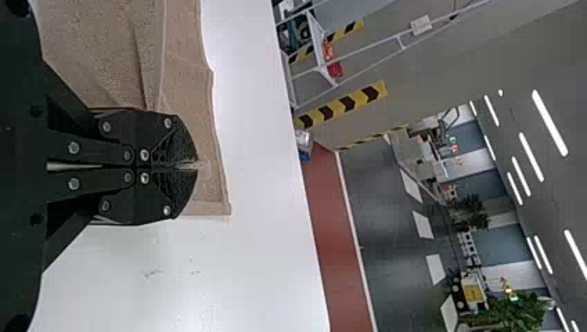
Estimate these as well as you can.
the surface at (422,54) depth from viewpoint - 209 centimetres.
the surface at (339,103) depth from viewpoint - 236 centimetres.
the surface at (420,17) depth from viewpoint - 216 centimetres.
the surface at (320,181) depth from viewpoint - 276 centimetres.
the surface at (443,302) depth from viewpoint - 599 centimetres.
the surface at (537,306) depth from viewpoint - 713 centimetres.
